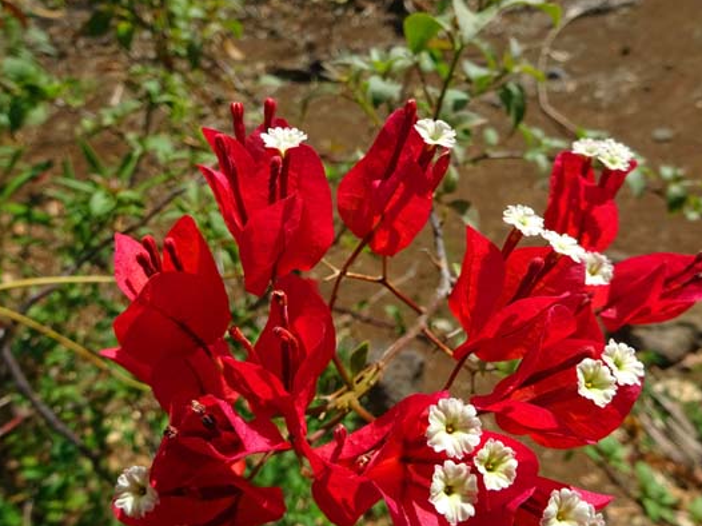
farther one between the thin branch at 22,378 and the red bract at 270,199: thin branch
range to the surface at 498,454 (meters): 0.17
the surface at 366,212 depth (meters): 0.20
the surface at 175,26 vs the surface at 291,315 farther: surface at 175,26
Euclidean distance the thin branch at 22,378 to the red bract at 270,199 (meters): 0.14
